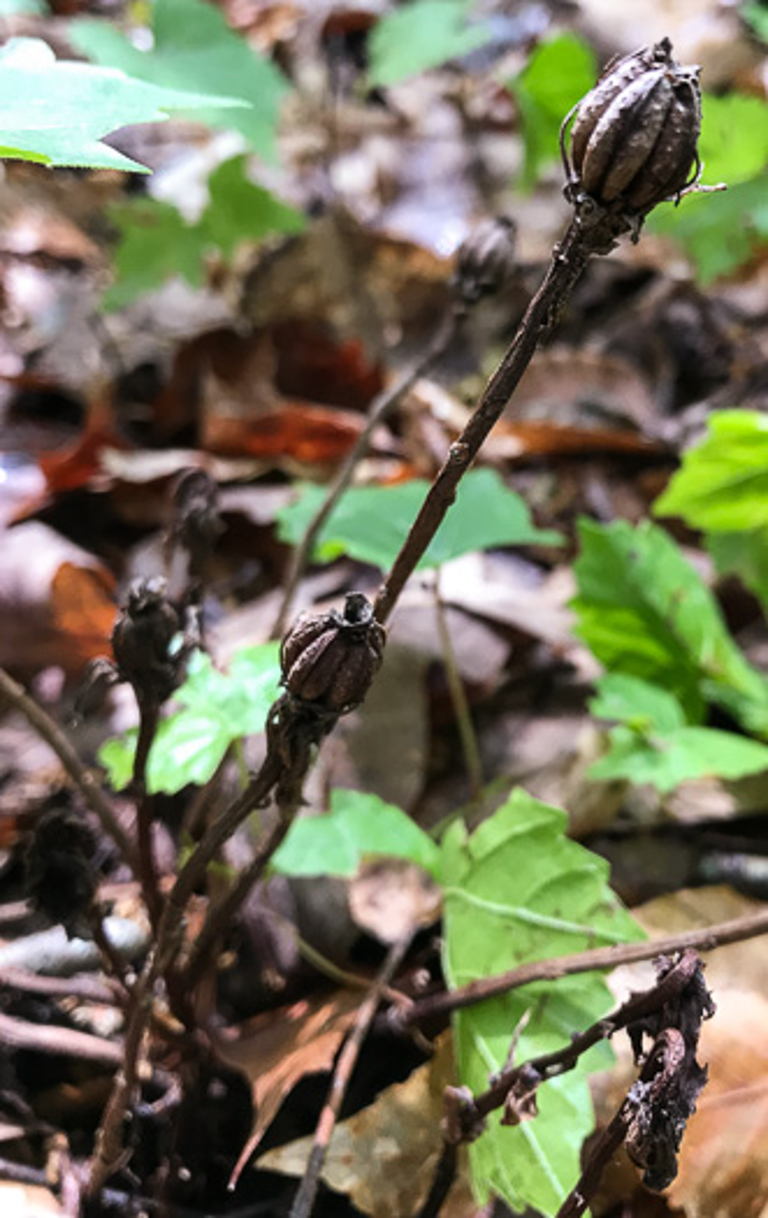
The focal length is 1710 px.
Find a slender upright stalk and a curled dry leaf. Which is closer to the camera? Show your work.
Slender upright stalk: pixel (495, 400), depth ≈ 13.1 cm
Curled dry leaf: pixel (284, 1054), depth ≈ 17.1 cm
Comparison: 13.1 < 17.1
Answer: slender upright stalk
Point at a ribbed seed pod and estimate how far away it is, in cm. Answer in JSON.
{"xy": [639, 131], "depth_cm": 12.1}
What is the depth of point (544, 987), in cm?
15.9
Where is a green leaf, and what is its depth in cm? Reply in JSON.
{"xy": [513, 931], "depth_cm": 16.4}
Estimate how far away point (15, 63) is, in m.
0.135
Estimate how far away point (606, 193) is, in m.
0.123
